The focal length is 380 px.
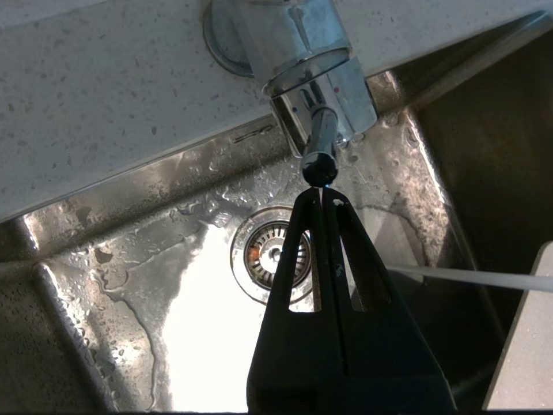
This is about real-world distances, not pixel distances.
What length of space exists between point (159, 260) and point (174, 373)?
126 millimetres

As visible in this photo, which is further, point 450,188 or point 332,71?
point 450,188

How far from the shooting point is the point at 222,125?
0.726 ft

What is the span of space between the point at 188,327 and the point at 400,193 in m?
0.304

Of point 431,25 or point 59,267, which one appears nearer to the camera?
point 431,25

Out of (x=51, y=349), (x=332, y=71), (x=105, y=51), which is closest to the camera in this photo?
(x=332, y=71)

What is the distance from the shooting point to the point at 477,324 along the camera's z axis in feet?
1.590

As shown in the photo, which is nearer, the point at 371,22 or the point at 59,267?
the point at 371,22

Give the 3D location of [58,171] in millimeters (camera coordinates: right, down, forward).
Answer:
(-116, -19, 204)

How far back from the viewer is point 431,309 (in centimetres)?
47.7

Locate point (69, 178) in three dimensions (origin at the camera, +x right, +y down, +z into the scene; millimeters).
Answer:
(-110, -15, 204)

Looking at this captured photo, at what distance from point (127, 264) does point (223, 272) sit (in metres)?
0.103

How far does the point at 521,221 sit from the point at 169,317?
15.98 inches

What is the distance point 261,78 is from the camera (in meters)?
0.171

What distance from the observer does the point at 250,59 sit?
172 mm

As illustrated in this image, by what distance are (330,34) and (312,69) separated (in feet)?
0.064

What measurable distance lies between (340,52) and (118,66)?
0.426 ft

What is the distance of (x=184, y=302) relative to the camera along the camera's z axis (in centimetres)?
41.8

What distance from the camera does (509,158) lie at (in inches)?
15.32

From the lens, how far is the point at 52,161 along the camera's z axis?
20.4cm

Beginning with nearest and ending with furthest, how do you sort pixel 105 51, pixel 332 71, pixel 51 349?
pixel 332 71
pixel 105 51
pixel 51 349

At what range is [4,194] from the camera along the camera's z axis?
0.197 meters

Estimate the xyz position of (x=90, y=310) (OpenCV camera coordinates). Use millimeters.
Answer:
(-196, 109, 401)
